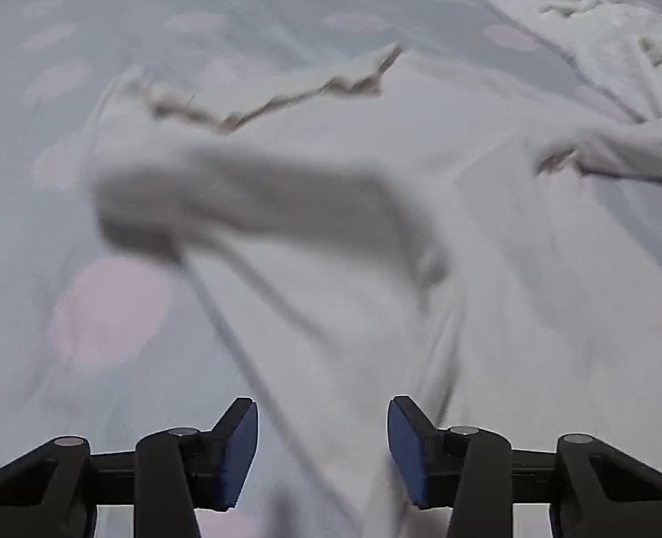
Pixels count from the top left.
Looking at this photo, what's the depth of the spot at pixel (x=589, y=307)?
Around 0.282 metres.

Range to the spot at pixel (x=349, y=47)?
Around 0.490 metres.

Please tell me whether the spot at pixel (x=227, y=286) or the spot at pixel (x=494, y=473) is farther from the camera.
The spot at pixel (x=227, y=286).

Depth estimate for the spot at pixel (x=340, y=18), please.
Around 0.539 metres.

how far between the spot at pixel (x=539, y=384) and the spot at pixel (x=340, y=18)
Around 0.459 metres.

